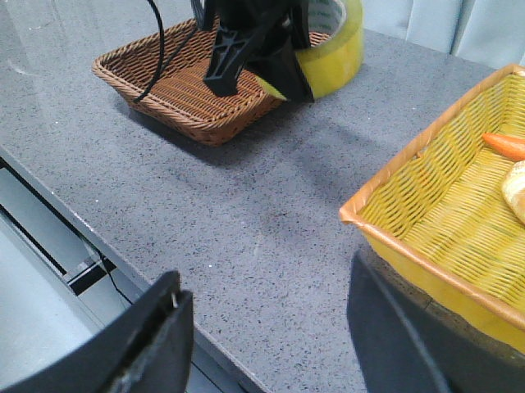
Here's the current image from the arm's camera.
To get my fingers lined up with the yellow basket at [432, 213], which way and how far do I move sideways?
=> It comes to 174 mm right.
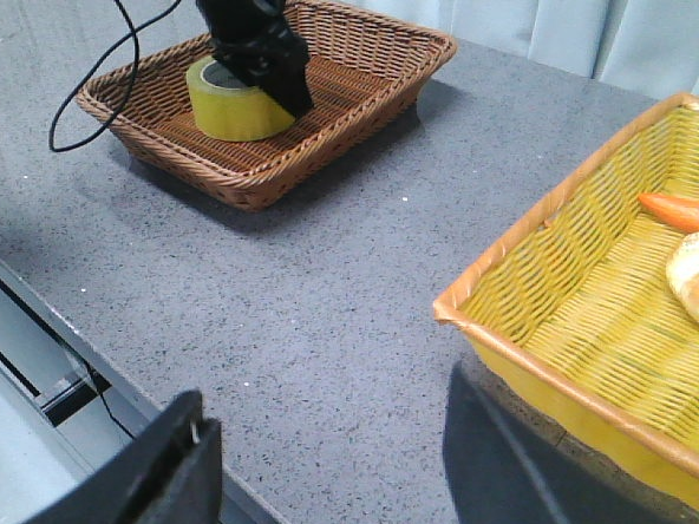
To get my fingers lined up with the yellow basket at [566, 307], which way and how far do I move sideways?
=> It comes to 174 mm right.
